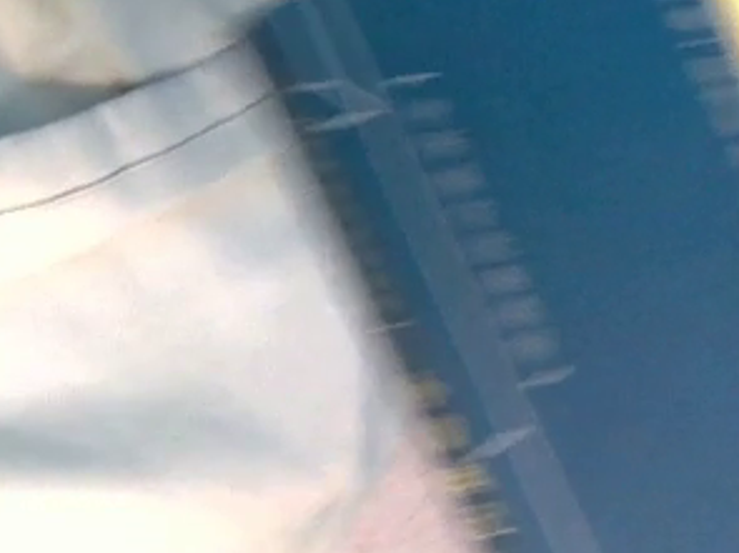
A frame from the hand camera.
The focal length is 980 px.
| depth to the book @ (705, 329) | 0.154 m. |
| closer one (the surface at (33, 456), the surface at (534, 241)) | The surface at (534, 241). |
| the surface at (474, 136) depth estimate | 0.139 m. |
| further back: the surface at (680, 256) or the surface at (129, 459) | The surface at (129, 459). |
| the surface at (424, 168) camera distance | 0.135 m. |
